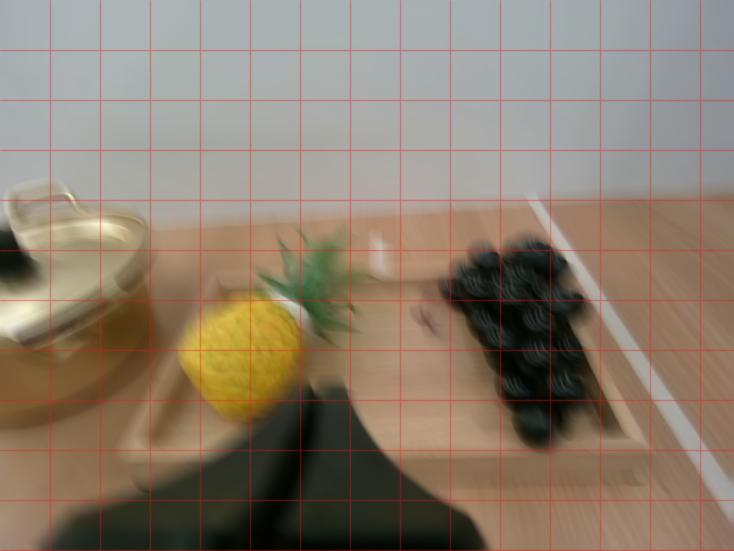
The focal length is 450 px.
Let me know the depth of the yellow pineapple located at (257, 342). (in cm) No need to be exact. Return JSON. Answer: {"result_cm": 24}
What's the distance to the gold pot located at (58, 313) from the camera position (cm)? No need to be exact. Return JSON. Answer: {"result_cm": 25}
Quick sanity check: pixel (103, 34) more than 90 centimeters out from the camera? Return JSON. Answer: {"result": false}
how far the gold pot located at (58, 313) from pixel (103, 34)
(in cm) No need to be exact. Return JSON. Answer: {"result_cm": 28}
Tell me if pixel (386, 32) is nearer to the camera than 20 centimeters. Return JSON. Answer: {"result": false}
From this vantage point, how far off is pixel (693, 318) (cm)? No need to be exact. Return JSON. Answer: {"result_cm": 31}
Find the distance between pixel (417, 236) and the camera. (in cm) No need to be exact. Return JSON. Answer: {"result_cm": 43}
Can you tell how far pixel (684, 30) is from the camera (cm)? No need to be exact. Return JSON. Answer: {"result_cm": 38}
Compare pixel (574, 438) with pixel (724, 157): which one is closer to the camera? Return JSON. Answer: {"result": "pixel (574, 438)"}
